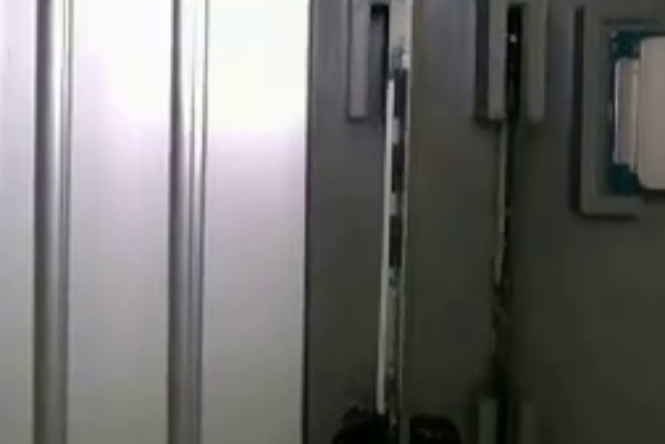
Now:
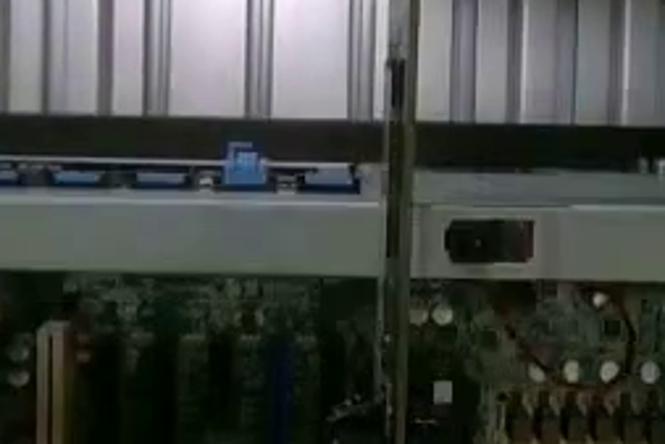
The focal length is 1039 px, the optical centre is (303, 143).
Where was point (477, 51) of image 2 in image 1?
out of view
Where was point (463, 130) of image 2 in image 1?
out of view
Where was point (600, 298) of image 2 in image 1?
out of view
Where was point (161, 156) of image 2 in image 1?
out of view
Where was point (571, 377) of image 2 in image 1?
out of view
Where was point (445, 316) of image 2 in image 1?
out of view
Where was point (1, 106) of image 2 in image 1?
out of view
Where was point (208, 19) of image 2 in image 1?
out of view
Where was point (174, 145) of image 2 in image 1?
out of view
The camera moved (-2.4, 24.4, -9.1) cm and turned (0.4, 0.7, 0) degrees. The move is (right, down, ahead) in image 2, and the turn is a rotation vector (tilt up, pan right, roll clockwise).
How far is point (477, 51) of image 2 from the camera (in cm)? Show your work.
In image 1: out of view, so can't triangulate
Depth by eye: about 39.8 cm
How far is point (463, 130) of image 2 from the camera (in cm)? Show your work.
In image 1: out of view, so can't triangulate
Depth by eye: about 38.7 cm
